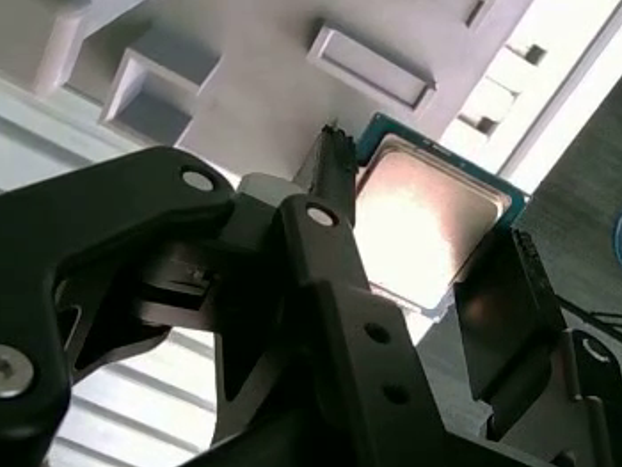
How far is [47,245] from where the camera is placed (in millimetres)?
84

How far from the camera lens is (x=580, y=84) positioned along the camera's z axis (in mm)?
324

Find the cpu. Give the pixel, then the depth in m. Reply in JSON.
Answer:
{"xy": [427, 205], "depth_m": 0.143}

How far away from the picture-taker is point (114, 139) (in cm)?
36.3

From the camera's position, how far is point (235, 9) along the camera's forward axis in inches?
12.53

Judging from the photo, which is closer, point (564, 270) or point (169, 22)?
point (169, 22)

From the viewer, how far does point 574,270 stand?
135.0 cm

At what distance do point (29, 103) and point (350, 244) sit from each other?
0.296m

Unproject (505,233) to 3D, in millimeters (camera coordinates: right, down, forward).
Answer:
(41, 0, 146)

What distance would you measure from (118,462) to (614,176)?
3.470ft

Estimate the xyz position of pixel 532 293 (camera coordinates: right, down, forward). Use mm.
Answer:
(41, 11, 128)

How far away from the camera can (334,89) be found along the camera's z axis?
1.088 feet

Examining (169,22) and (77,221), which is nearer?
(77,221)

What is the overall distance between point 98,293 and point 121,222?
0.41 inches

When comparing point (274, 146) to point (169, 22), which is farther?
point (274, 146)

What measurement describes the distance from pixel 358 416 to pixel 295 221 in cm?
4.1

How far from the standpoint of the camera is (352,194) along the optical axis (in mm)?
125

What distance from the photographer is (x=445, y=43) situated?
31.5 cm

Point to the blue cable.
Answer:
[619,240]
